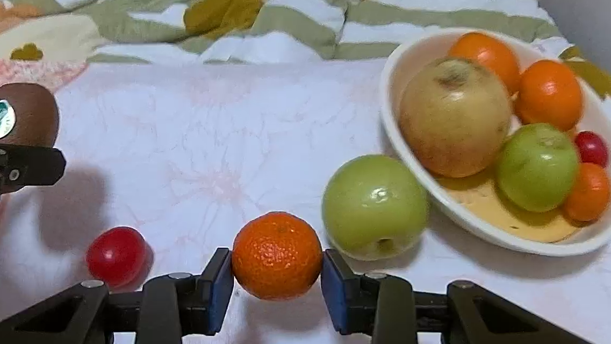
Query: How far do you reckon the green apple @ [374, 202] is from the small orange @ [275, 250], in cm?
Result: About 7.1 centimeters apart.
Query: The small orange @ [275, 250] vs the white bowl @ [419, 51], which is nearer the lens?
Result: That would be the small orange.
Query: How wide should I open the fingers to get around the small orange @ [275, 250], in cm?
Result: Around 3.0 centimeters across.
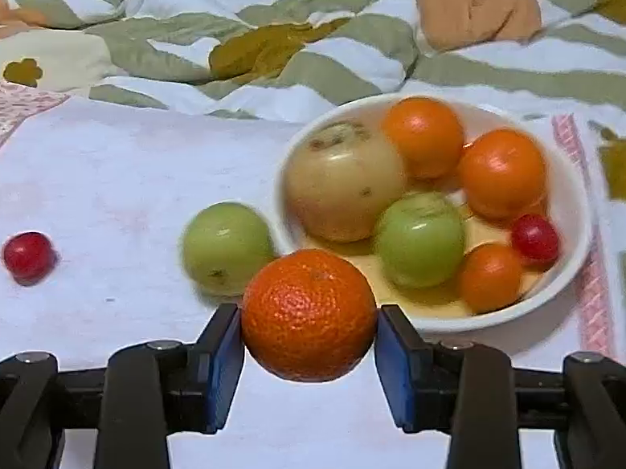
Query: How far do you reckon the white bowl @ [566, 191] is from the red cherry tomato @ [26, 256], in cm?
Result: About 34.9 centimeters apart.
